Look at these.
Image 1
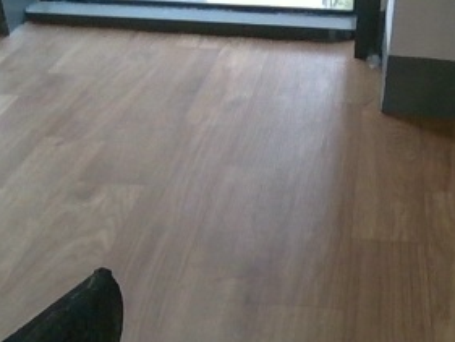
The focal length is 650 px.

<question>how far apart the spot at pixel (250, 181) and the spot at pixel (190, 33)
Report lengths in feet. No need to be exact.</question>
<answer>Approx. 2ft.</answer>
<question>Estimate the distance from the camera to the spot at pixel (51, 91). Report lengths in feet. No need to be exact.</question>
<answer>Approx. 4ft.</answer>
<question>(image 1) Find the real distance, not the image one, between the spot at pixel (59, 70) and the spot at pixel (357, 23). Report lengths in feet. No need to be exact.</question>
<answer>Approx. 2ft.</answer>
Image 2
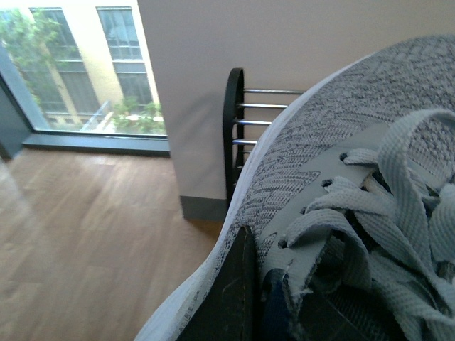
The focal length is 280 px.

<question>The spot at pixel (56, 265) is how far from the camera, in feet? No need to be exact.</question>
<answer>Approx. 3ft.</answer>
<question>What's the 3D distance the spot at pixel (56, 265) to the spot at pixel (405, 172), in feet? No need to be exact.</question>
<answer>Approx. 3ft.</answer>
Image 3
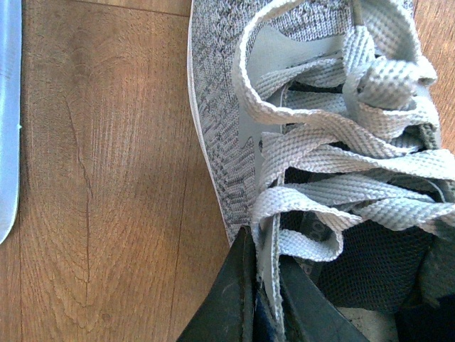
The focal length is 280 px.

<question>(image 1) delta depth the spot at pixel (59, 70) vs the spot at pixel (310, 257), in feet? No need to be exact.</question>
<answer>Approx. 2ft.</answer>
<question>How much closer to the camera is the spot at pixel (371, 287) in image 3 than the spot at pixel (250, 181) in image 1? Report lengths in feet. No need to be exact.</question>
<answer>3ft.</answer>
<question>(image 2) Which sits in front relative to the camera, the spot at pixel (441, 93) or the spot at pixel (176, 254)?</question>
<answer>The spot at pixel (441, 93).</answer>
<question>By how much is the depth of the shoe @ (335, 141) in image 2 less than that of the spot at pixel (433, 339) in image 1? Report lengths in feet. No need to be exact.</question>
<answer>2ft.</answer>
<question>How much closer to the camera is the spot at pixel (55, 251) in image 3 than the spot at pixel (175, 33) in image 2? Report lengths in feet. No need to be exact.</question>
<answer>1ft.</answer>
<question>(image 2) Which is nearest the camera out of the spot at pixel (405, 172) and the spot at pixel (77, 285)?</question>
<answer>The spot at pixel (405, 172).</answer>
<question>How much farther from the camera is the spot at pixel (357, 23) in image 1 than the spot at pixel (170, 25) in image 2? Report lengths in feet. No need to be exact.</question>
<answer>3ft.</answer>
